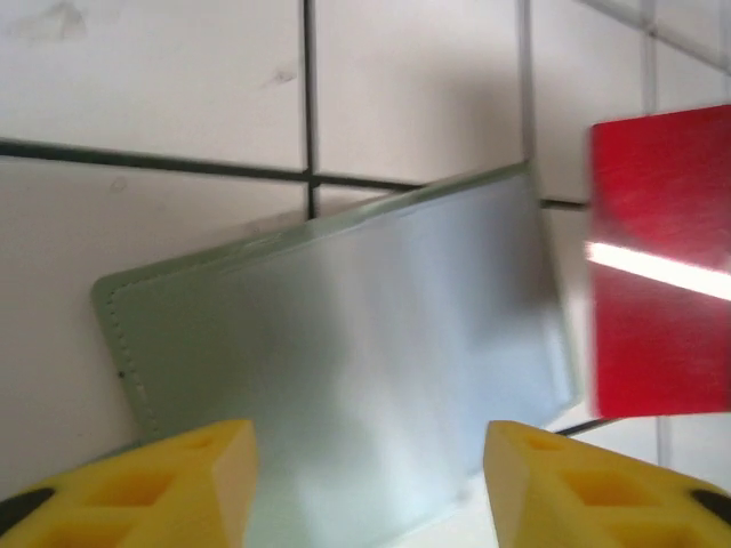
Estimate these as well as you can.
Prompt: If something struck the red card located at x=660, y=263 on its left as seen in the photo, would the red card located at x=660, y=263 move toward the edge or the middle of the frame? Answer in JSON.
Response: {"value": "the edge"}

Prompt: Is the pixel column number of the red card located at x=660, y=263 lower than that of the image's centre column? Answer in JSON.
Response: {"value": "no"}

